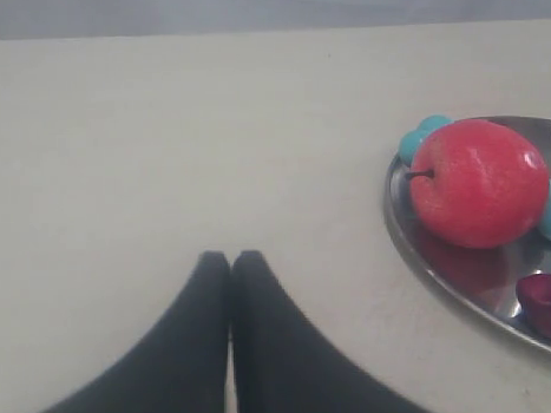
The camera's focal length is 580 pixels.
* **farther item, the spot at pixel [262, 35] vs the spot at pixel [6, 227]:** The spot at pixel [262, 35]
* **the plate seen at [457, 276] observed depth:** 36.0 centimetres
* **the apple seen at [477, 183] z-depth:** 34.0 centimetres
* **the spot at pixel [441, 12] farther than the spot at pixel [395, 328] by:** 59.9 centimetres
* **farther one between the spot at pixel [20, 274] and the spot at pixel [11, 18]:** The spot at pixel [11, 18]
